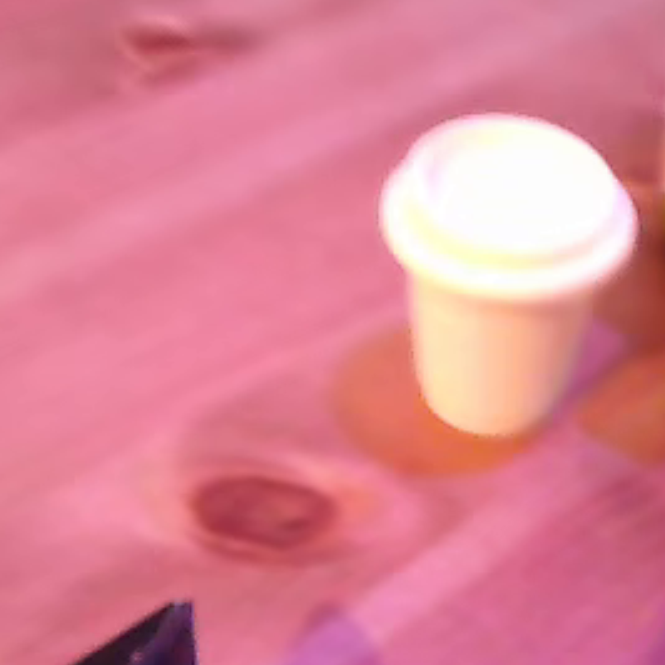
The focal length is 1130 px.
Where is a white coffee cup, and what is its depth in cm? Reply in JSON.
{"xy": [506, 217], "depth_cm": 15.4}
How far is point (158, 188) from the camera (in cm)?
22.9
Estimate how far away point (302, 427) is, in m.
0.186
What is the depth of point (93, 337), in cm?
19.9
